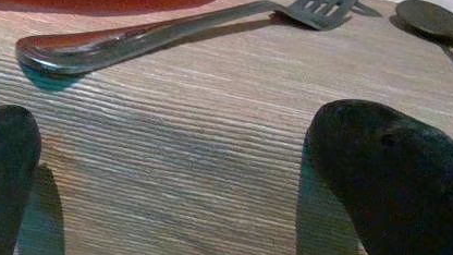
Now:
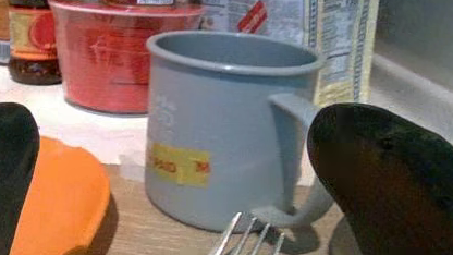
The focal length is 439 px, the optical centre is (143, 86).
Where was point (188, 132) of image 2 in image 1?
out of view
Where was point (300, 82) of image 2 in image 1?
out of view
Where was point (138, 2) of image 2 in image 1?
out of view
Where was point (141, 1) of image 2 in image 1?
out of view
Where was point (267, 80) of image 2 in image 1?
out of view
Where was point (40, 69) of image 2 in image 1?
out of view
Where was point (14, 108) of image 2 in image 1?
on the gripper
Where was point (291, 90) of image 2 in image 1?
out of view
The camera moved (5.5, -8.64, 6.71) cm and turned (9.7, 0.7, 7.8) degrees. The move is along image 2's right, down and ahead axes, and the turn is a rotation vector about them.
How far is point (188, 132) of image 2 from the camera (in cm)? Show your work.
Same point in image 1: out of view, so can't triangulate
Depth ≈ 18.8 cm
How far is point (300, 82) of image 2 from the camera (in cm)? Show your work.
Same point in image 1: out of view, so can't triangulate
Depth ≈ 17.6 cm
